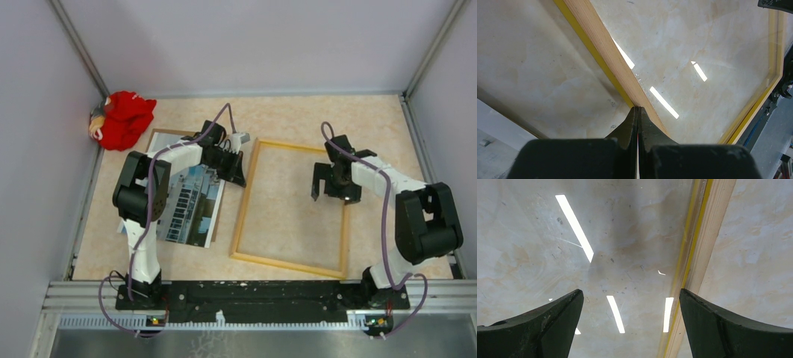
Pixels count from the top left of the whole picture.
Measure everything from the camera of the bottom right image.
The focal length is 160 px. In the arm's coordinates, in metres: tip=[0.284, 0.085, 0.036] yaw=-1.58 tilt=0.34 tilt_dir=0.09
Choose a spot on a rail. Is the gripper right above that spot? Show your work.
Rail: pixel (706, 242)
Going straight down, the gripper lands at: (631, 278)
Gap right in the image: about 0.064 m
Gap up in the image: about 0.045 m
Image right, in the arm's axes = (cos(yaw), sin(yaw)) = (cos(-1.58), sin(-1.58)) = (-0.009, -1.000)
Image up, in the arm's axes = (-sin(yaw), cos(yaw)) = (1.000, -0.009)
Move = gap right * image right + gap up * image up = 0.064 * (-0.009, -1.000) + 0.045 * (1.000, -0.009) = (0.044, -0.064) m
Goal = tip + move = (0.284, 0.085) + (0.044, -0.064) = (0.328, 0.021) m
Length of the move = sqrt(0.044^2 + (-0.064)^2) = 0.078 m
Lined up (within 0.02 m)? 0.078 >= 0.02, so no
